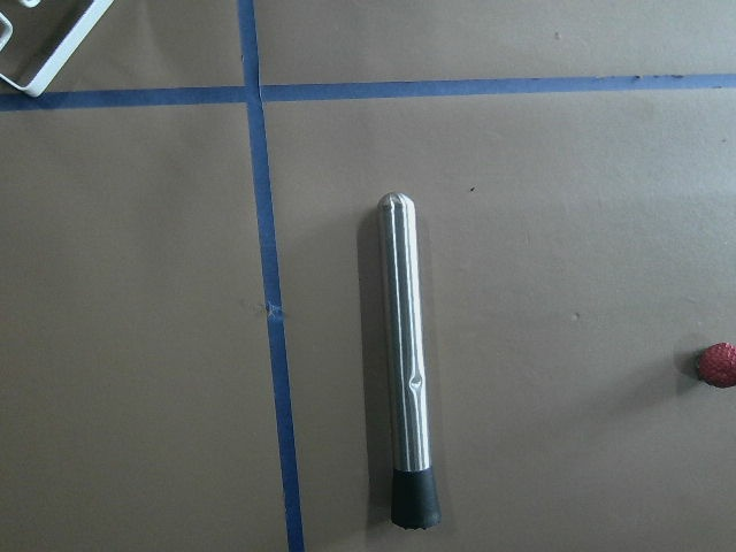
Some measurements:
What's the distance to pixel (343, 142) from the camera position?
0.340 m
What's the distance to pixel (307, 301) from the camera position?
0.339 m
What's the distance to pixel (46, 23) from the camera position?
0.305 m
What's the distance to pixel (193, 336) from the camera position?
0.327 m
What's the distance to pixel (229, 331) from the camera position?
0.331 m
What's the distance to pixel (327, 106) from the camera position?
0.337 m
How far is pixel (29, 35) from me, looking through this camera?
0.304 m
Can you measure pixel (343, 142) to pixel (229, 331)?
0.139 m
